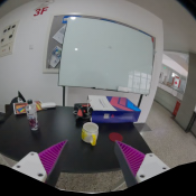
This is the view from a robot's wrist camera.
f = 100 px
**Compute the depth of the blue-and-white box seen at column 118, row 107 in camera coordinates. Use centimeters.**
Looks like 77.8 cm.

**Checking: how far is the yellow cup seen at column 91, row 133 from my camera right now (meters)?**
About 0.465 m from the camera.

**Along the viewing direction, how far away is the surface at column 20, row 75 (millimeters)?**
Depth: 1279 mm.

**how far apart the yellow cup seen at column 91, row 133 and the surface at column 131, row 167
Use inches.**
The distance is about 16.0 in.

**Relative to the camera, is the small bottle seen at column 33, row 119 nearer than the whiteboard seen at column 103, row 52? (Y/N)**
Y

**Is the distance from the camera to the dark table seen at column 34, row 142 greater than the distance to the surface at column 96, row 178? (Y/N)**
N

